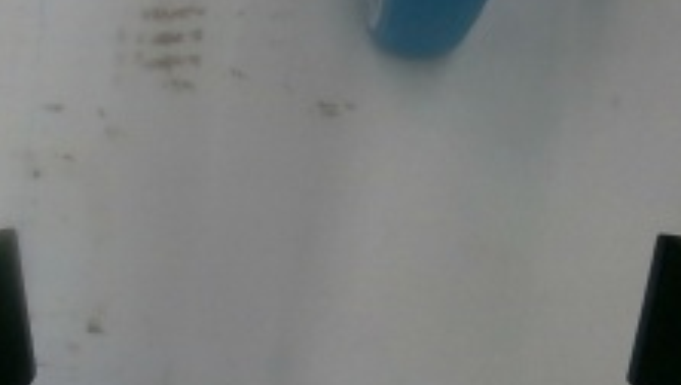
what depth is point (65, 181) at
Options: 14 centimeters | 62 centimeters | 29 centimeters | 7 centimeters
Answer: 29 centimeters
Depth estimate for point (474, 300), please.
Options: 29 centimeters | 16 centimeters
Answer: 29 centimeters
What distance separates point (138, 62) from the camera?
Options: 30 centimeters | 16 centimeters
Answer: 30 centimeters
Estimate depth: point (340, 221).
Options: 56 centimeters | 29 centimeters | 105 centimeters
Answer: 29 centimeters
